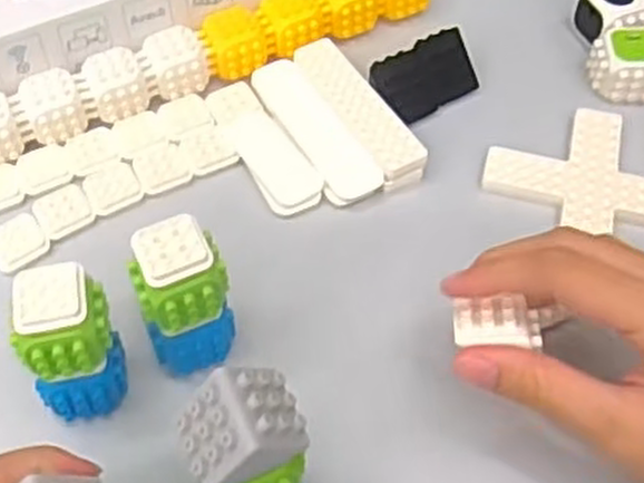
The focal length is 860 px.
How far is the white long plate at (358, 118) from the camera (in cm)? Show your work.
Edge pixels: (315, 41), (416, 181)
Real size ≈ 9.5 cm
Size in pixels = sqrt((416 - 315)^2 + (181 - 41)^2) = 173 px
Depth = focal length * real size / size in pixels = 860 * 9.5 / 173 = 47.2 cm
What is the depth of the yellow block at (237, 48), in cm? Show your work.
Edge pixels: (223, 8), (246, 77)
Real size ≈ 4.3 cm
Size in pixels = sqrt((246 - 223)^2 + (77 - 8)^2) = 73 px
Depth = focal length * real size / size in pixels = 860 * 4.3 / 73 = 50.7 cm
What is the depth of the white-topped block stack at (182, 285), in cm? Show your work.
Edge pixels: (162, 220), (209, 368)
Real size ≈ 6.6 cm
Size in pixels = sqrt((209 - 162)^2 + (368 - 220)^2) = 155 px
Depth = focal length * real size / size in pixels = 860 * 6.6 / 155 = 36.6 cm
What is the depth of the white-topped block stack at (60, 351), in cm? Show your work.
Edge pixels: (39, 266), (90, 418)
Real size ≈ 6.7 cm
Size in pixels = sqrt((90 - 39)^2 + (418 - 266)^2) = 160 px
Depth = focal length * real size / size in pixels = 860 * 6.7 / 160 = 36.0 cm
